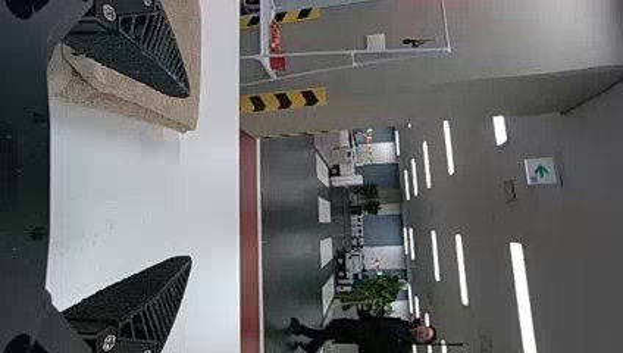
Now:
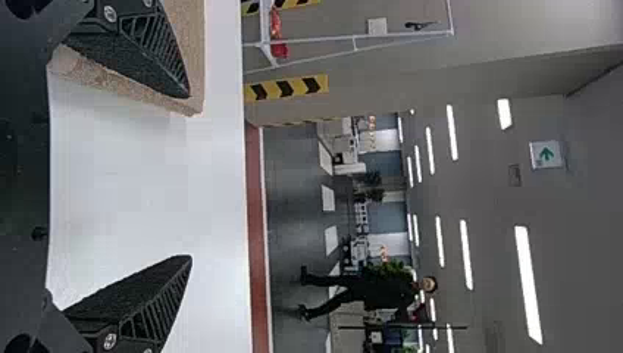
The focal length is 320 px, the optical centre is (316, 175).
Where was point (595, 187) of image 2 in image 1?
[590, 205]
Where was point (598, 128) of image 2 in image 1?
[592, 147]
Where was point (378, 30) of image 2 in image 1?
[376, 45]
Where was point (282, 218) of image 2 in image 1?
[277, 228]
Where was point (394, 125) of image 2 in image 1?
[391, 138]
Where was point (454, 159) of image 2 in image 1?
[451, 173]
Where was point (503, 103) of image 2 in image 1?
[498, 120]
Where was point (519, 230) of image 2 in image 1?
[514, 246]
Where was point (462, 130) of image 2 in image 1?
[458, 145]
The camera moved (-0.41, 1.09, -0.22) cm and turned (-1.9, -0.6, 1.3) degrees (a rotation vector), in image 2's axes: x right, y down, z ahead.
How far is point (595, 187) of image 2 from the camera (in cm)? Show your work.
Match in image 1: (590, 205)
Lens distortion: small
Without the rotation = (590, 205) rotated by (1.9, 0.6, -1.3) degrees = (596, 188)
Disparity in x = 596 - 595 = 1 px, too small to triangulate
Estimated depth: about 241.3 cm
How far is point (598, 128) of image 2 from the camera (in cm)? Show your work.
Match in image 1: (592, 147)
Lens distortion: small
Without the rotation = (592, 147) rotated by (1.9, 0.6, -1.3) degrees = (598, 130)
Disparity in y = 130 - 128 = 2 px, too small to triangulate
Estimated depth: about 232.4 cm
